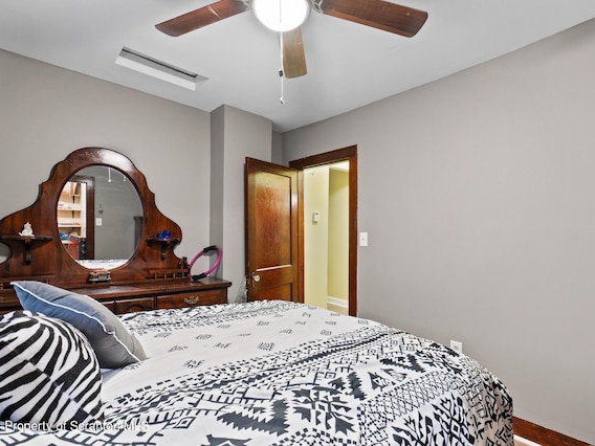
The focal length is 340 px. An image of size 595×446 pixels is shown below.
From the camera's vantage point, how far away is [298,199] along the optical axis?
151 inches

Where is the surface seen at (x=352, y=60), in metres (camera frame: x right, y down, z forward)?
(0.39, -1.16, 2.39)

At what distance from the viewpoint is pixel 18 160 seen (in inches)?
93.6

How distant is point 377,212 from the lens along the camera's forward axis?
10.0 feet

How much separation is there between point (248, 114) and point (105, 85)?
1.28 metres

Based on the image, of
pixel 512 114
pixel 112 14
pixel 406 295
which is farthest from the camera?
pixel 406 295

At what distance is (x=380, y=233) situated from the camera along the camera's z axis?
3033mm

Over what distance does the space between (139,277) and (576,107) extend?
3360mm

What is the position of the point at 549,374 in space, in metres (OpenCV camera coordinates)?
(1.56, 0.94, 2.09)

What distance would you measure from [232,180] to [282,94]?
0.94 m

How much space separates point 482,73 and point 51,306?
2.86 metres

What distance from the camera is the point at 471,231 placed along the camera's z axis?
2.46 m

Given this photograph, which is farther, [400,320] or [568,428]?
[400,320]

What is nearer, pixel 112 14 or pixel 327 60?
pixel 112 14

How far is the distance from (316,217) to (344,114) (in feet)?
5.60

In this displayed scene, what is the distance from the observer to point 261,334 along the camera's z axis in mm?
1563

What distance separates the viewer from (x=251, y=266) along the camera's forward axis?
3.27 metres

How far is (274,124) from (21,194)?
2.37 metres

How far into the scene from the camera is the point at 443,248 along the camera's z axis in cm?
261

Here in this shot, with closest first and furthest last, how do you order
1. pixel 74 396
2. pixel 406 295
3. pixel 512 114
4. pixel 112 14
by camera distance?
1. pixel 74 396
2. pixel 112 14
3. pixel 512 114
4. pixel 406 295

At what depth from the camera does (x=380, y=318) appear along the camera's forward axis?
118 inches

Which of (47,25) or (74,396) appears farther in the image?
(47,25)

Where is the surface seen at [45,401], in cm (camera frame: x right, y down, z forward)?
(-55, 39, 73)
